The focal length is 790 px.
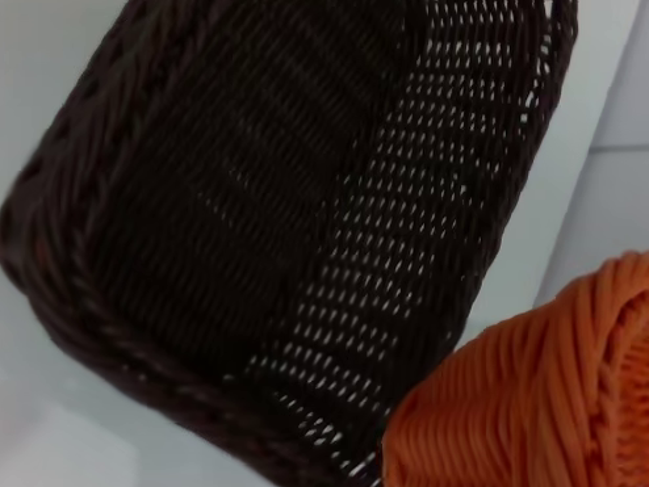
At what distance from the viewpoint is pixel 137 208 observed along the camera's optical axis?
34.5cm

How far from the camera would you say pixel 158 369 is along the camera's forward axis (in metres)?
0.24

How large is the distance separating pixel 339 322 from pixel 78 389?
0.428 feet

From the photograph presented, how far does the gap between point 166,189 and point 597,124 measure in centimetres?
42.0

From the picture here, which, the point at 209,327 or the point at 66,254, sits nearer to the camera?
the point at 66,254

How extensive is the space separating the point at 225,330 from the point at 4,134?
0.14m

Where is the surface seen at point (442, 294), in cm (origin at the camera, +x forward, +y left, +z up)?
(38.2, -5.6, -2.5)

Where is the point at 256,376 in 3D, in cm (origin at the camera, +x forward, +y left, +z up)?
(39.6, 3.4, -6.6)

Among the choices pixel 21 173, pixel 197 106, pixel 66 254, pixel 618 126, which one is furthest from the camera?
pixel 618 126

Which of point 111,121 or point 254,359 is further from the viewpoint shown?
point 254,359

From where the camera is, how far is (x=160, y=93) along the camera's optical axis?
24.1 cm

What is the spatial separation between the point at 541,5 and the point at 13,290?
282 mm

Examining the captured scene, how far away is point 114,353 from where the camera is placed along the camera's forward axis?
0.23m

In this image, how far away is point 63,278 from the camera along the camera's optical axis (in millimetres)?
220

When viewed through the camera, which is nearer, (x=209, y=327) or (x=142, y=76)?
(x=142, y=76)

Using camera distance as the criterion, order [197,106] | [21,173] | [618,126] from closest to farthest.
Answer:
[21,173]
[197,106]
[618,126]

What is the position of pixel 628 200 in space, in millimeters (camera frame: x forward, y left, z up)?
(603, -229, 33)

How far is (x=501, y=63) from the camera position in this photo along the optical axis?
414 millimetres

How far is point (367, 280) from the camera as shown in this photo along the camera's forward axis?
40.7cm

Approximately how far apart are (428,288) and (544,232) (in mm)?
248

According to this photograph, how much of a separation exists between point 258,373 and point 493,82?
7.59 inches

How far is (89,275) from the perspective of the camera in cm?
22.7

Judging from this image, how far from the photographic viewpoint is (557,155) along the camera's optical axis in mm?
610
